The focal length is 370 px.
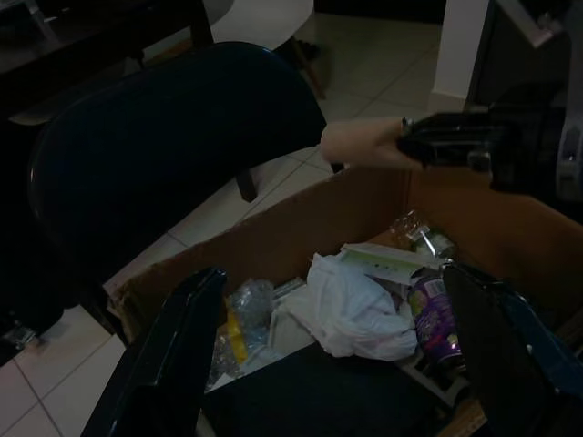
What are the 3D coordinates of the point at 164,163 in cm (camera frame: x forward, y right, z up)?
(51.0, -18.2, 7.6)

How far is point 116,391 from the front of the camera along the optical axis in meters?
0.066

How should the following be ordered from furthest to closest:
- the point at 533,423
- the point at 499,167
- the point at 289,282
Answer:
1. the point at 289,282
2. the point at 499,167
3. the point at 533,423

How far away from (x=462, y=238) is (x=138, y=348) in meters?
0.565

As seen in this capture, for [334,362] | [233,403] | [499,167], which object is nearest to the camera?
[499,167]

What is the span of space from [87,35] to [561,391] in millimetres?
952

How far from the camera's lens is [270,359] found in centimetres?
46.8

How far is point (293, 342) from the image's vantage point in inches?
19.35

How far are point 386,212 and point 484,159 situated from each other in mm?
394

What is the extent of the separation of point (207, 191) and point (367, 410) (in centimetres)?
36.1

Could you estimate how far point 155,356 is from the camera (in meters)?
0.072

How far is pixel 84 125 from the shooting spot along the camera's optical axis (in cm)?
46.0

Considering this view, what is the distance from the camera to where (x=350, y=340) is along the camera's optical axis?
440mm

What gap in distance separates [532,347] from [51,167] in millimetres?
510

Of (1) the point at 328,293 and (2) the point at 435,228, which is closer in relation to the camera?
(1) the point at 328,293

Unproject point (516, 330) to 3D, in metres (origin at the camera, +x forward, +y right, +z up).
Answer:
(0.075, 0.043, -0.022)

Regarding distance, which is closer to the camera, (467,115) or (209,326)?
(209,326)

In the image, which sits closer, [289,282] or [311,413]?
[311,413]

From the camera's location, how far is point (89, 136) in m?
0.462

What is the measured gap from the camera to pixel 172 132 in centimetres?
51.0

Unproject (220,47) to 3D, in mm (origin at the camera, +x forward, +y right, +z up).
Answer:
(535, -110, 246)

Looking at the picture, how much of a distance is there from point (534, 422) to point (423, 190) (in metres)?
0.549

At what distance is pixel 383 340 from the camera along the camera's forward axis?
0.444 m
